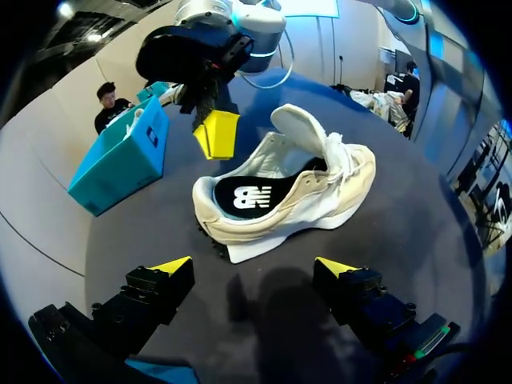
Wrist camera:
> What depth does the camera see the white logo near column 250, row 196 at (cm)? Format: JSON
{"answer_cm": 19.4}
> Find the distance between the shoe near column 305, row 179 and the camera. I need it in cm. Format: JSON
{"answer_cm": 15.0}
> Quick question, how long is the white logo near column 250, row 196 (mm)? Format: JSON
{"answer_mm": 39}
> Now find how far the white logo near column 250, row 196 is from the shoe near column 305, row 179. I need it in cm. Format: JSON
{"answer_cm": 6.9}
